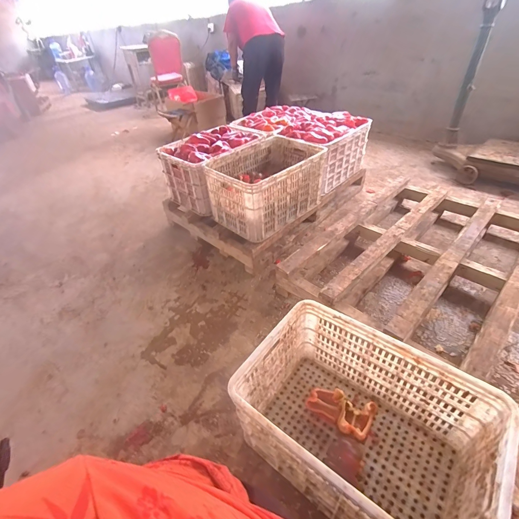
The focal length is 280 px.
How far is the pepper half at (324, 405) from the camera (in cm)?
87.6
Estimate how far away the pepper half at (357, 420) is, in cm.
82.4
